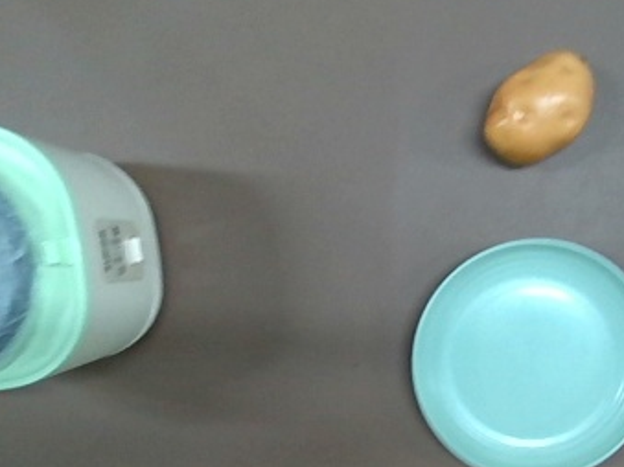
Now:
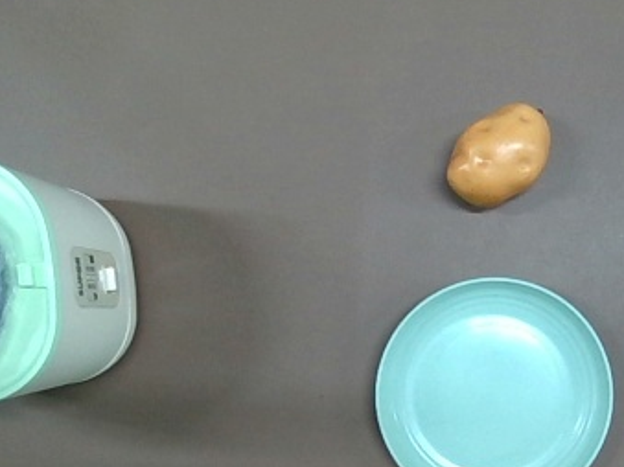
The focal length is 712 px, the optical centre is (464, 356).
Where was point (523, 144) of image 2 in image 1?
[566, 96]
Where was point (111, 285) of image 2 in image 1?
[136, 257]
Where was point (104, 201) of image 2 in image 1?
[123, 165]
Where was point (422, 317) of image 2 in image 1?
[459, 282]
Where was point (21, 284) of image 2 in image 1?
[47, 262]
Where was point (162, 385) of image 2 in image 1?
[192, 356]
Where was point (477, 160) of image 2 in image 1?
[517, 115]
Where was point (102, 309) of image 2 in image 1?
[128, 283]
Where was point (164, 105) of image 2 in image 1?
[181, 60]
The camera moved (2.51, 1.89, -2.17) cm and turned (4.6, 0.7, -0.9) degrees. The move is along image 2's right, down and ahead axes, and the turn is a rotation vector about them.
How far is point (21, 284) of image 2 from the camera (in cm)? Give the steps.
In image 1: (47, 262)
Lens distortion: small
Corrected for the turn = (47, 262) rotated by (-4.6, -0.7, 0.9) degrees = (40, 313)
Shift in y = 313 - 284 = 29 px
Pixels from centre = 313 - 356 = -43 px
Depth = (focal length * move down - pixels from centre * move ahead) / shift = (712 * 1.89 - (-43) * (-2.17)) / 29 = (1345.68 - 93.31) / 29 = 1252.37 / 29 = 43.2 cm
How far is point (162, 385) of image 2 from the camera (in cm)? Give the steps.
In image 1: (192, 356)
Lens distortion: small
Corrected for the turn = (192, 356) rotated by (-4.6, -0.7, 0.9) degrees = (181, 409)
Shift in y = 409 - 385 = 24 px
Pixels from centre = 409 - 356 = 53 px
Depth = (focal length * move down - pixels from centre * move ahead) / shift = (712 * 1.89 - 53 * (-2.17)) / 24 = (1345.68 - (-115.01)) / 24 = 1460.69 / 24 = 60.9 cm
